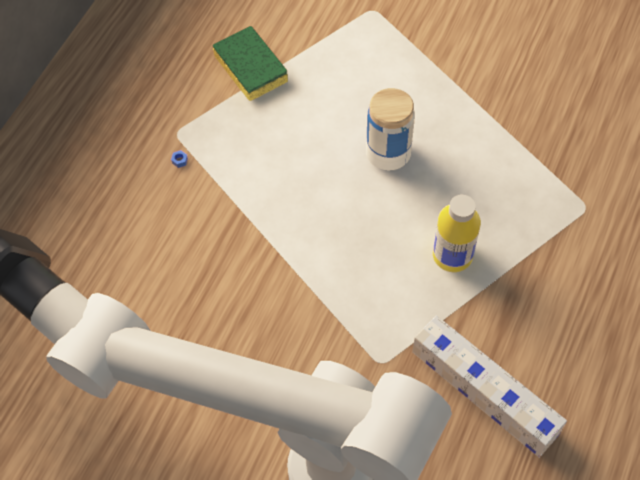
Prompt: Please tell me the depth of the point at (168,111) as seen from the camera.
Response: 1.46 m

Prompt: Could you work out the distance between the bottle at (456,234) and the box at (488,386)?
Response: 0.18 m

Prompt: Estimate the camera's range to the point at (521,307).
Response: 1.31 m

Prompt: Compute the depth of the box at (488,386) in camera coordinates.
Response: 1.21 m

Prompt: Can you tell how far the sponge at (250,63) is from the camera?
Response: 1.47 m

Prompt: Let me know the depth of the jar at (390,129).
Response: 1.32 m

